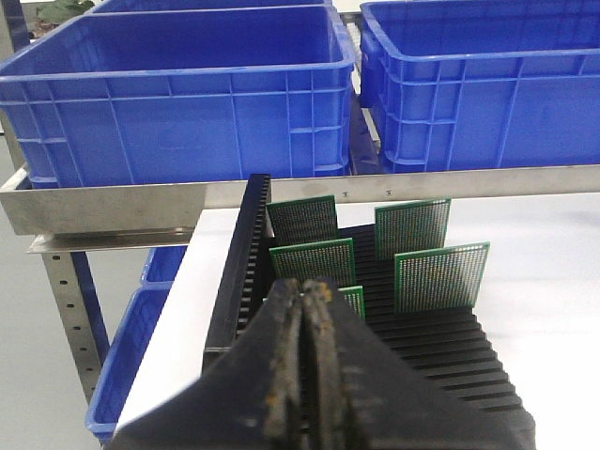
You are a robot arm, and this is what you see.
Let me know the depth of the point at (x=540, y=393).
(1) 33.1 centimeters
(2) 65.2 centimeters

1

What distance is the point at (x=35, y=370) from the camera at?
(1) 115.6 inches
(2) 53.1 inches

2

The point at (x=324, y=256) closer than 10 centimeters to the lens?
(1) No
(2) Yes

1

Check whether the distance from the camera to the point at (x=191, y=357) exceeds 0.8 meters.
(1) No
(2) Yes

1

